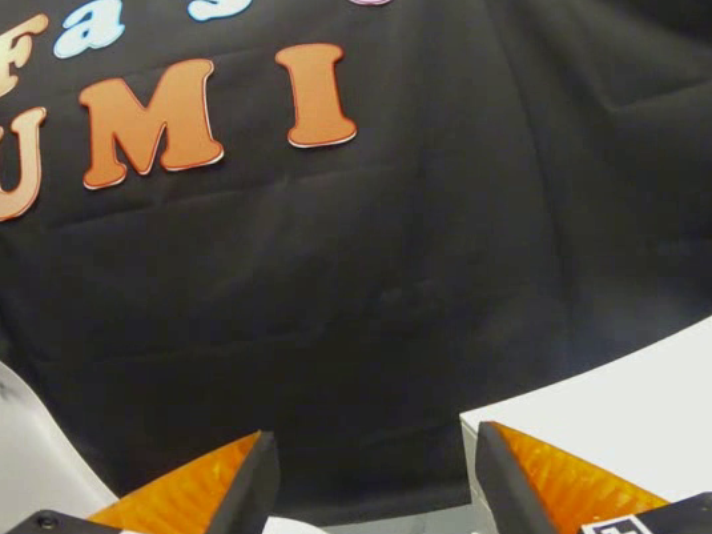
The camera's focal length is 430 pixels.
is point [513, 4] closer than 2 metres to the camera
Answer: yes
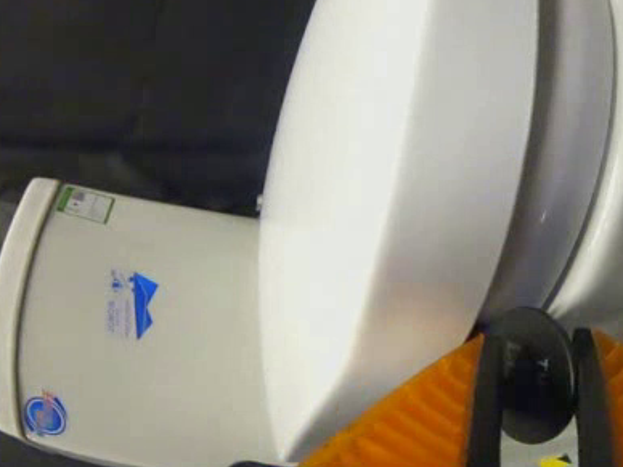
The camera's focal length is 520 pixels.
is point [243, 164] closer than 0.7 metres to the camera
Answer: no
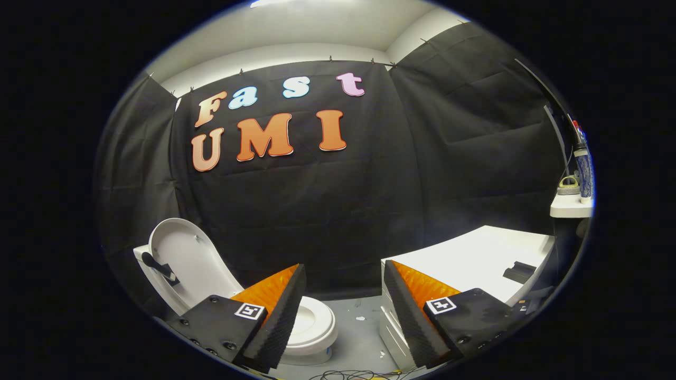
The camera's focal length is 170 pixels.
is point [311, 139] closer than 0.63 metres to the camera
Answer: no
